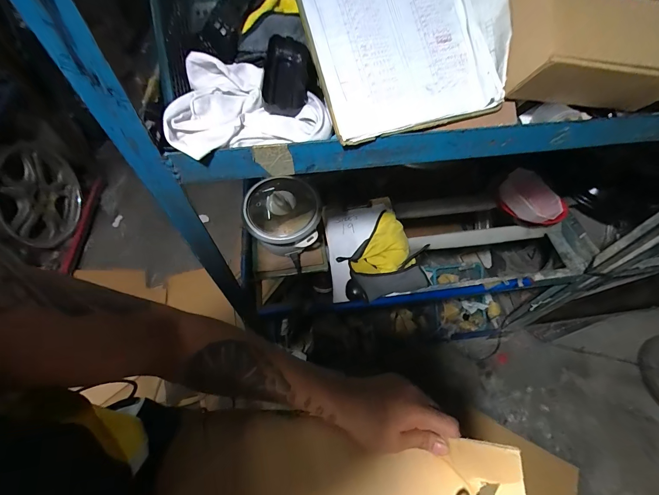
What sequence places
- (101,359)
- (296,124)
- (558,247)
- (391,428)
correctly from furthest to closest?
(558,247), (296,124), (391,428), (101,359)

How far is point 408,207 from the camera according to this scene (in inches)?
42.84

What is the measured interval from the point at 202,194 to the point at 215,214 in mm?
128

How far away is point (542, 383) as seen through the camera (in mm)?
1445

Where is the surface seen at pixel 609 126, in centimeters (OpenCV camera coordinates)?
(37.7, -16.3, 41.6)

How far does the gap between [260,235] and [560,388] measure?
155.7cm

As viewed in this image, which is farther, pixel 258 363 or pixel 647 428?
pixel 647 428

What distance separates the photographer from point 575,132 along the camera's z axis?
0.410 meters

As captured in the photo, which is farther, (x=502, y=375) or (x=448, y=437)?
(x=502, y=375)

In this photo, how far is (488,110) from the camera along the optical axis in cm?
39.6

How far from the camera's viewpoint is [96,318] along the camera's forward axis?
26.1 centimetres

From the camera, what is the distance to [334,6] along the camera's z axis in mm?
371

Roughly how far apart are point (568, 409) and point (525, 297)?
1.685 ft

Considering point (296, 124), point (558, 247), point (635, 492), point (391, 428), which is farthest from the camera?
point (635, 492)

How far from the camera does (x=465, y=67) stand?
0.393 m

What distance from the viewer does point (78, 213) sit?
1914 millimetres

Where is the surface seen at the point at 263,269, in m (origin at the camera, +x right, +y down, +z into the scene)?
(-0.202, 0.068, 0.948)

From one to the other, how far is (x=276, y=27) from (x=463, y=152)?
0.291 metres

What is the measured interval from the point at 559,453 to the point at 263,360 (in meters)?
1.557

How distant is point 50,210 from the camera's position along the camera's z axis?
1776mm

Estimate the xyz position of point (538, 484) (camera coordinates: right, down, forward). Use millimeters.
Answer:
(771, 875, 1141)

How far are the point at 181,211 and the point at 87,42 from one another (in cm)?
21.7

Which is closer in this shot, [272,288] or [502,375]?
[272,288]
